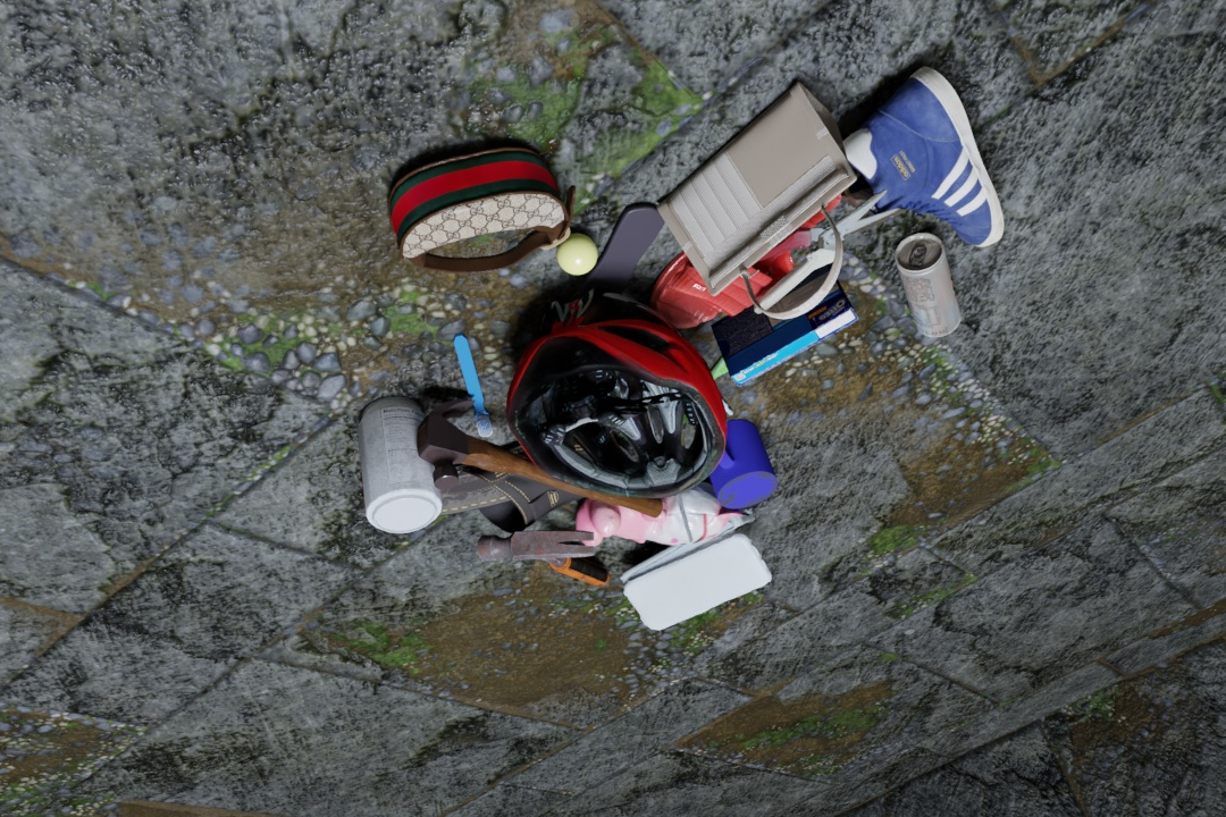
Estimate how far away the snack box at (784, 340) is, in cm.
113.8
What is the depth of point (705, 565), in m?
1.428
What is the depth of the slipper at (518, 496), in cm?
126.5
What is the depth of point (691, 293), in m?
1.033
